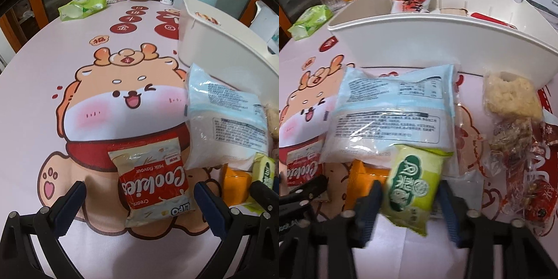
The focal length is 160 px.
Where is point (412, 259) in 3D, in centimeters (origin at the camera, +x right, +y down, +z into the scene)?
(-0.4, 11.7, 11.9)

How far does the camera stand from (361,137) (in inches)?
5.32

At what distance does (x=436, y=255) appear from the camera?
0.393 feet

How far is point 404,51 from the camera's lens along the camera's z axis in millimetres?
166

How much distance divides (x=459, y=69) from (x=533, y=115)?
0.352 ft

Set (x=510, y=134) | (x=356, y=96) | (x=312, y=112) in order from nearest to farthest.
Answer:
(x=510, y=134), (x=356, y=96), (x=312, y=112)

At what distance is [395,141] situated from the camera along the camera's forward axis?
0.132 m

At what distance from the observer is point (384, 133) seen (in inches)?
5.29

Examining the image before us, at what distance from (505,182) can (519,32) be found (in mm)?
153

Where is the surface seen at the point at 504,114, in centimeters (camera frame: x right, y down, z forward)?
(9.0, -2.6, 14.4)

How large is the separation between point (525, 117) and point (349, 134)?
177 mm

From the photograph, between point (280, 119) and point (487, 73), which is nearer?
point (487, 73)

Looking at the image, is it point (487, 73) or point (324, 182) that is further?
point (487, 73)

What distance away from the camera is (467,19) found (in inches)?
4.25

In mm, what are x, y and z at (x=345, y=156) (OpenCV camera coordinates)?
(-71, 16, 140)

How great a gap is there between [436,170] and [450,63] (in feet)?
0.437

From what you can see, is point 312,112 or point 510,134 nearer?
point 510,134

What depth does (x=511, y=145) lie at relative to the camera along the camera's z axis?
12.7 centimetres

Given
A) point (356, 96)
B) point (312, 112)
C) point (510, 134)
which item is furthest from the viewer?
point (312, 112)

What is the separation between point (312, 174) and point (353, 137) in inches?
2.77

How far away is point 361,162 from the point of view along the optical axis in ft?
0.470

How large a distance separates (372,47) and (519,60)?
0.176 m

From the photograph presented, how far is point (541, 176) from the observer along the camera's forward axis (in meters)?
0.135
